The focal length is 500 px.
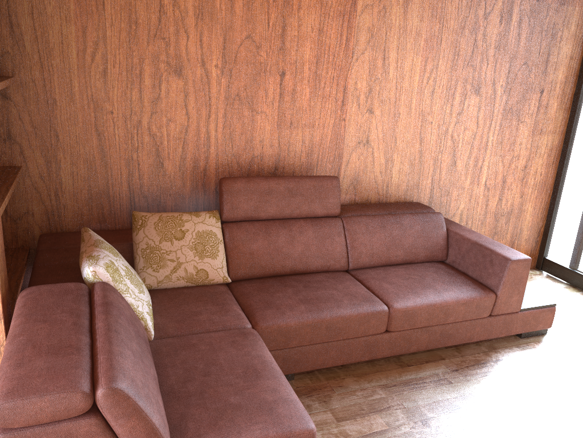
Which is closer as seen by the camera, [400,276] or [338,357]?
[338,357]

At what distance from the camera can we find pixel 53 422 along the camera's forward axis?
116 centimetres

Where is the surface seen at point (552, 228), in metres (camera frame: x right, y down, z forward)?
(1.78, 0.05, 3.56)

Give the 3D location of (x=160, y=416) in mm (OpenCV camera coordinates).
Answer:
(-359, 499, 1301)

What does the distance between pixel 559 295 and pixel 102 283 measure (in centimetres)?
283

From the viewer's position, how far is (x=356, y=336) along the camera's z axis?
7.22ft

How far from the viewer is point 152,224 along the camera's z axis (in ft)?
7.33

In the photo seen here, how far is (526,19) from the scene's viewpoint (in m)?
3.01

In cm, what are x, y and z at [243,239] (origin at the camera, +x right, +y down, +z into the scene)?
(-26, 8, 239)

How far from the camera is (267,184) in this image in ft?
8.07

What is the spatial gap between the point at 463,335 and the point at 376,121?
1.23 metres

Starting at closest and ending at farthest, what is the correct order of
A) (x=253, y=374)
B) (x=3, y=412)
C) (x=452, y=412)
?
(x=3, y=412), (x=253, y=374), (x=452, y=412)

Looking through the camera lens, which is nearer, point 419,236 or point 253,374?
point 253,374

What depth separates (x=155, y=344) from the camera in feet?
5.90

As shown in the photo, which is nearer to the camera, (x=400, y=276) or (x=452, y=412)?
(x=452, y=412)

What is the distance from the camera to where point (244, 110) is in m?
2.53

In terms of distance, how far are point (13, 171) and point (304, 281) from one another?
1.34m

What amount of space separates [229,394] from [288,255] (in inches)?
38.9

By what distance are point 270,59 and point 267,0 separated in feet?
0.88

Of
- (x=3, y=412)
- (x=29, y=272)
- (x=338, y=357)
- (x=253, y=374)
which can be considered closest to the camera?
(x=3, y=412)

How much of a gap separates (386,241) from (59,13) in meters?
1.84

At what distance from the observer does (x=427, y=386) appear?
2.20 meters

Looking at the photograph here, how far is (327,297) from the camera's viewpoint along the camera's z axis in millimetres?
2247
